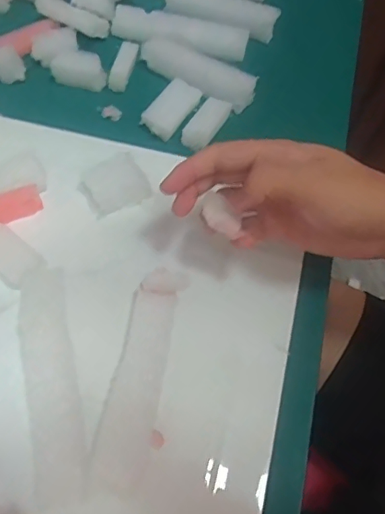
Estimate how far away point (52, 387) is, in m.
0.34
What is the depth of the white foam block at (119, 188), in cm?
40.4
